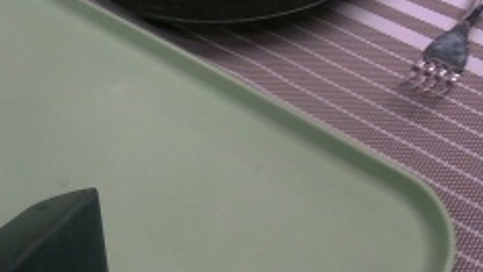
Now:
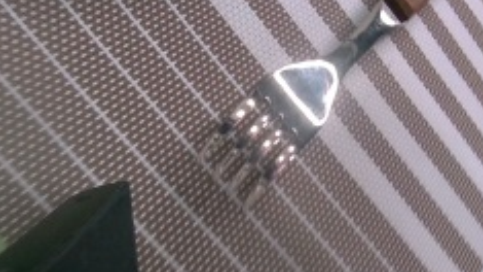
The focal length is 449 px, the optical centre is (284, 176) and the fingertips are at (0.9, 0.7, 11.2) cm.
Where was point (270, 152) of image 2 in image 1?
[440, 85]
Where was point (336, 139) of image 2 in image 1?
[479, 68]
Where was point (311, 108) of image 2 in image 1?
[455, 57]
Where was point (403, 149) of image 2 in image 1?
out of view
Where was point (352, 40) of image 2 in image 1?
[465, 18]
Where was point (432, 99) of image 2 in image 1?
out of view
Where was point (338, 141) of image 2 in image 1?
[481, 68]
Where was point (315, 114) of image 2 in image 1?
[459, 59]
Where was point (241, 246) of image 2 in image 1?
[441, 129]
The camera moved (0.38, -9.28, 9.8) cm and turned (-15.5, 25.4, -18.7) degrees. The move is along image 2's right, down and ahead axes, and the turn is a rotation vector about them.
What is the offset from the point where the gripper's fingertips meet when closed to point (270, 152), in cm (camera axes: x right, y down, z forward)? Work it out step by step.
In image 1: (440, 85)
Lens distortion: small
Corrected for the turn = (440, 85) rotated by (15.5, -25.4, 18.7) degrees = (283, -15)
Shift in y = -15 − 152 = -167 px
Pixels from centre = -15 − 176 = -191 px
Depth = (focal length × move down − pixels from centre × move ahead) / shift = (449 × (-9.28) − (-191) × 9.8) / (-167) = (-4166.72 − (-1871.8)) / (-167) = -2294.92 / (-167) = 13.7 cm
Right of the camera = (x − centre x) × depth / focal length = (270 − 284) × 13.7 / 449 = -0.4 cm
Down from the camera = (y − centre y) × depth / focal length = (152 − 176) × 13.7 / 449 = -0.7 cm
Offset = (right, down, depth) − fingertips = (-0.4, -0.7, 13.7) − (0.9, 0.7, 11.2) = (-1.3, -1.4, 2.5) cm
Would closing now pinch that exact spot? no
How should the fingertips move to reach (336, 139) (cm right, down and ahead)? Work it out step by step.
In image 1: (479, 68)
Lens distortion: small
Corrected for the turn = (479, 68) rotated by (15.5, -25.4, 18.7) degrees = (321, -15)
Shift in y = -15 − 139 = -154 px
Pixels from centre = -15 − 176 = -191 px
Depth = (focal length × move down − pixels from centre × move ahead) / shift = (449 × (-9.28) − (-191) × 9.8) / (-154) = (-4166.72 − (-1871.8)) / (-154) = -2294.92 / (-154) = 14.9 cm
Right of the camera = (x − centre x) × depth / focal length = (336 − 284) × 14.9 / 449 = 1.7 cm
Down from the camera = (y − centre y) × depth / focal length = (139 − 176) × 14.9 / 449 = -1.2 cm
Offset = (right, down, depth) − fingertips = (1.7, -1.2, 14.9) − (0.9, 0.7, 11.2) = (0.8, -1.9, 3.7) cm
Would closing now pinch that exact spot? no
